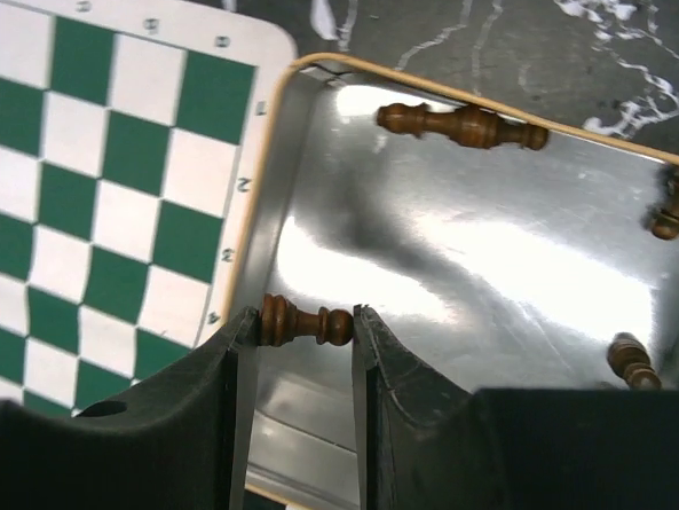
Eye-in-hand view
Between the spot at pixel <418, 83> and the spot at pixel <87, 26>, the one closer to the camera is the spot at pixel <418, 83>.
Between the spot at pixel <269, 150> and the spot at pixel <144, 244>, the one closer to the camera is the spot at pixel <269, 150>.
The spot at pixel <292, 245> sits 9.5 in from the camera.
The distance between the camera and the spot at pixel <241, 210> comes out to 9.6 in.
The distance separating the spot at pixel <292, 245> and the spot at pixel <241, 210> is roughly 1.2 in.
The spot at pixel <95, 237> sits 10.6 in from the camera.
